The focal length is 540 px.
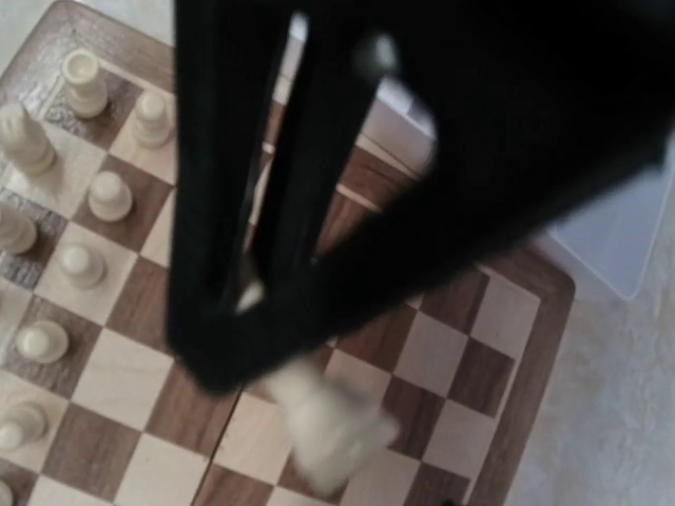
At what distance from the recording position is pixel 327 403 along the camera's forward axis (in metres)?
0.086

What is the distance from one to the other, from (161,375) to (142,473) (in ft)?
0.128

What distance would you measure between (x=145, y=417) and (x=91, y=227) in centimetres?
7.6

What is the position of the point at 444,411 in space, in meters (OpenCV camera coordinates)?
(0.051, 0.072, 0.237)

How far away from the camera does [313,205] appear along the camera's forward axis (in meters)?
0.099

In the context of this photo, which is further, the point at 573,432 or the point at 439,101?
the point at 573,432

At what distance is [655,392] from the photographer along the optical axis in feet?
1.048

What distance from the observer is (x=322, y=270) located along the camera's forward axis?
71 millimetres

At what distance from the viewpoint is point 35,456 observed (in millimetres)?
179

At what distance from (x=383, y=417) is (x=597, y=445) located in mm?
277

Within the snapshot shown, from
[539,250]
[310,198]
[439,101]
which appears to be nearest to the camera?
[439,101]

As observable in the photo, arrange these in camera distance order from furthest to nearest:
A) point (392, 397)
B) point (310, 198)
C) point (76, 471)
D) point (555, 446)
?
point (555, 446) > point (392, 397) > point (76, 471) > point (310, 198)

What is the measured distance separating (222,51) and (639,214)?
33.0 centimetres

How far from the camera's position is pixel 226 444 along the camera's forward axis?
0.666ft

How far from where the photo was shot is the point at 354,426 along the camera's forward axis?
83mm

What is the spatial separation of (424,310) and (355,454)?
0.528 feet

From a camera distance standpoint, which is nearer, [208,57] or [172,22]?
[208,57]

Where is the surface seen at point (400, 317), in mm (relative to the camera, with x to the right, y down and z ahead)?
(30, 28, 234)

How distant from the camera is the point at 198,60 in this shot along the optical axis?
0.230 ft

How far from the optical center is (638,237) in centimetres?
30.4

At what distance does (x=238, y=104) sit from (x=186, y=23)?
1.4cm

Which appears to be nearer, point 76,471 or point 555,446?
point 76,471

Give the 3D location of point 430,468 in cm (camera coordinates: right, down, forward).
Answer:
(4.5, 9.8, 23.2)
